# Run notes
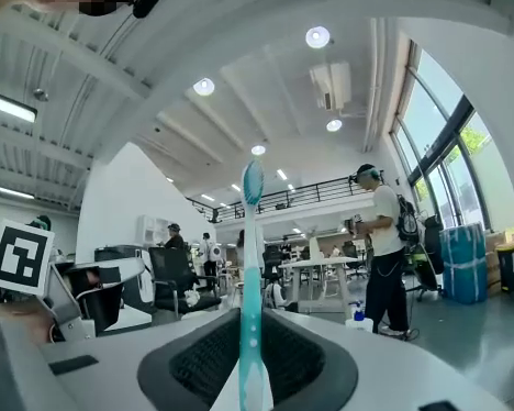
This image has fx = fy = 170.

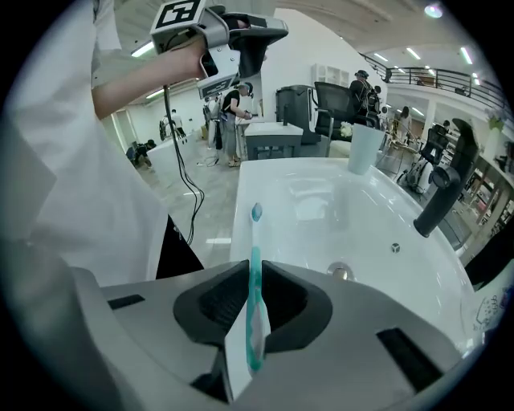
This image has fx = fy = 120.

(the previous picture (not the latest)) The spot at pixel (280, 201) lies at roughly 6.55 m from the camera.
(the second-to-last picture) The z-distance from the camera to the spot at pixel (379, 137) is 4.73 m.
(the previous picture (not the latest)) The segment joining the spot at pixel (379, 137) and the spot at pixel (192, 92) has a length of 6.04 m.
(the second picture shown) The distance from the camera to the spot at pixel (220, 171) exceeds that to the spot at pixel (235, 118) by 0.38 m.
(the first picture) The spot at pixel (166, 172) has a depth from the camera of 6.93 m.
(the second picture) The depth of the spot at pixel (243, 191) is 0.24 m.
